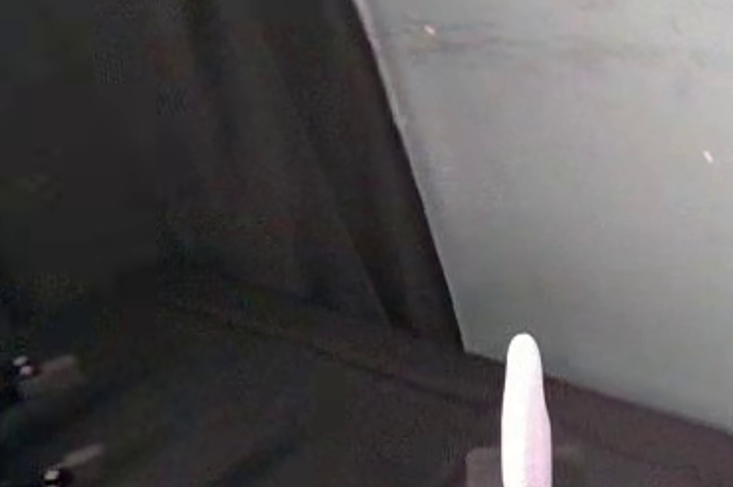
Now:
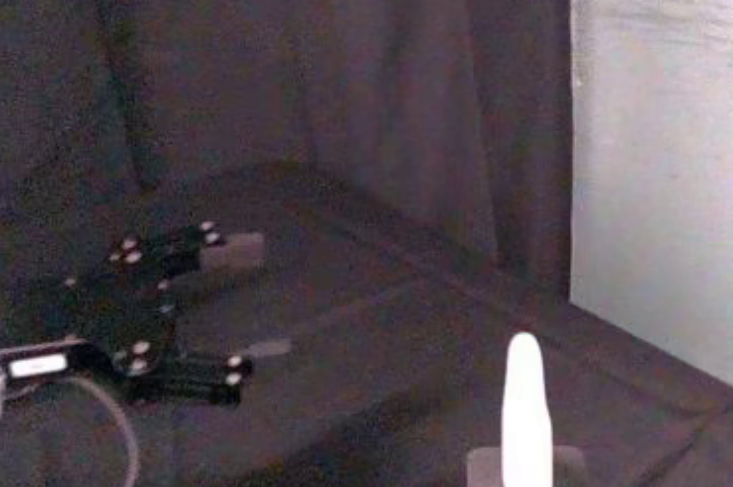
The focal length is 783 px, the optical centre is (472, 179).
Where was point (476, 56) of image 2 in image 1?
[303, 119]
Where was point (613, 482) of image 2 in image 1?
[429, 484]
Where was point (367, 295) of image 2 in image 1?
[220, 371]
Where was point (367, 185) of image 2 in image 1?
[234, 261]
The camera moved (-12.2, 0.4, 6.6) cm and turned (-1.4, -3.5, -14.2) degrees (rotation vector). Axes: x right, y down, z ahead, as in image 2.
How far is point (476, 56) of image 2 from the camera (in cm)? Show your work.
Match in image 1: (303, 119)
Lens distortion: small
Corrected for the turn = (303, 119) rotated by (1.4, 3.5, 14.2) degrees = (374, 67)
Disparity in x = 374 - 476 = -102 px
Pixels from centre = 374 - 472 = -98 px
Depth = (focal length * move right - pixels from centre * move ahead) / disparity = (783 * (-12.2) - (-98) * 6.6) / (-102) = (-9552.6 - (-646.8)) / (-102) = -8905.8 / (-102) = 87.3 cm
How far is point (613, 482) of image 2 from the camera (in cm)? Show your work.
Match in image 1: (429, 484)
Lens distortion: small
Corrected for the turn = (429, 484) rotated by (1.4, 3.5, 14.2) degrees = (406, 447)
Disparity in x = 406 - 613 = -207 px
Pixels from centre = 406 - 472 = -66 px
Depth = (focal length * move right - pixels from centre * move ahead) / disparity = (783 * (-12.2) - (-66) * 6.6) / (-207) = (-9552.6 - (-435.6)) / (-207) = -9117 / (-207) = 44.0 cm
